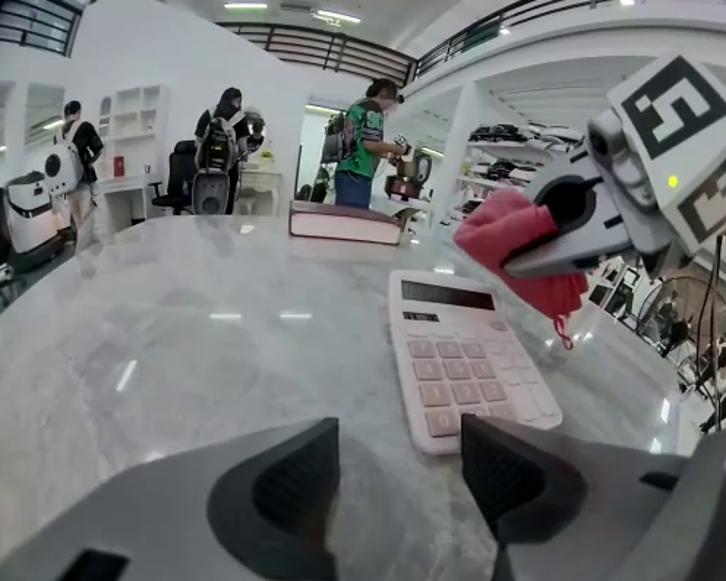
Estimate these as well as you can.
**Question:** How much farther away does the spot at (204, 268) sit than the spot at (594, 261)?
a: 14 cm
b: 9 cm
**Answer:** a

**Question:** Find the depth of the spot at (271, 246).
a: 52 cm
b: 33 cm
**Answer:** b

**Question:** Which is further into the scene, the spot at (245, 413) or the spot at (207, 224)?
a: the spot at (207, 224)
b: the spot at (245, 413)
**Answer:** a

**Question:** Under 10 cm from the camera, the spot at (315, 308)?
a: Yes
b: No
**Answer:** b

